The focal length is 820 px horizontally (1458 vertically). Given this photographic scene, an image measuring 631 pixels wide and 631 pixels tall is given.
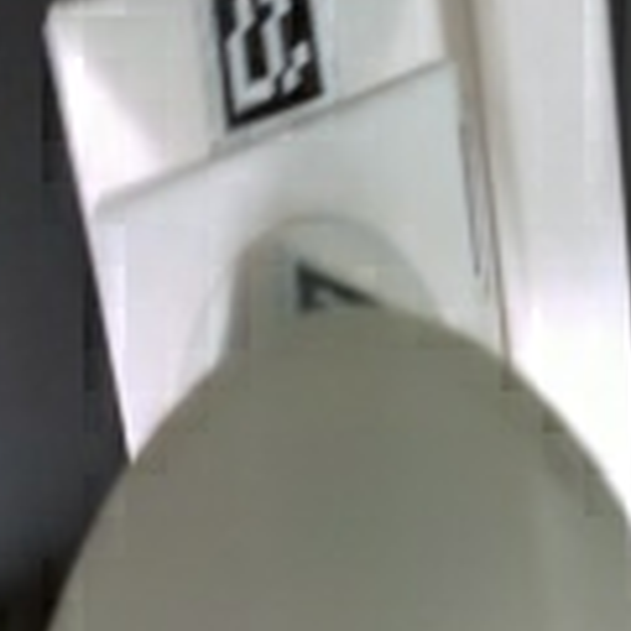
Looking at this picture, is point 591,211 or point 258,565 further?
point 591,211

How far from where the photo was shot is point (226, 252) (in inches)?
4.96

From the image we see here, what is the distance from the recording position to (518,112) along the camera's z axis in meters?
0.158

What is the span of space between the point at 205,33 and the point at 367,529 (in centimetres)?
11.0

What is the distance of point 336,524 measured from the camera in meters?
0.069

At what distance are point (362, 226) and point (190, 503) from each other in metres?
0.061

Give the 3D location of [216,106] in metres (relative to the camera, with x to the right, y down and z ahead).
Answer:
(-0.020, -0.024, 0.165)

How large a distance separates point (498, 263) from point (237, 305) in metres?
0.081

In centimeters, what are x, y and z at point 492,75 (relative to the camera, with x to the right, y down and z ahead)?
(3.6, -2.7, 16.3)

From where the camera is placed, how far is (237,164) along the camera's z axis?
12.4 cm

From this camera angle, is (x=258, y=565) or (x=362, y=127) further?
(x=362, y=127)

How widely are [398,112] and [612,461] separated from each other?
0.256 feet

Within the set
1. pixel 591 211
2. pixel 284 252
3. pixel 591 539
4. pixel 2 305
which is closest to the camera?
pixel 591 539

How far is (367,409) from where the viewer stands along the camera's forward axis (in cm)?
7.1

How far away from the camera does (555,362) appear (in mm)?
168

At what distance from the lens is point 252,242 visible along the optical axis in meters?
0.124

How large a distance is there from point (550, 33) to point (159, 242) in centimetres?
7.9

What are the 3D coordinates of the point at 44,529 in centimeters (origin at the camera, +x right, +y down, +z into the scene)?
(-6.4, 2.8, 19.9)

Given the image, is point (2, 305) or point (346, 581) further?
point (2, 305)

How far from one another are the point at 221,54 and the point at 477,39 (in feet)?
0.173

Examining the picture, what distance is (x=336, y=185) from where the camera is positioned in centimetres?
12.5

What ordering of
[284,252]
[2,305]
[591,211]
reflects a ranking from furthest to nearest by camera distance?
[2,305] → [591,211] → [284,252]

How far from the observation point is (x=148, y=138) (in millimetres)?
167
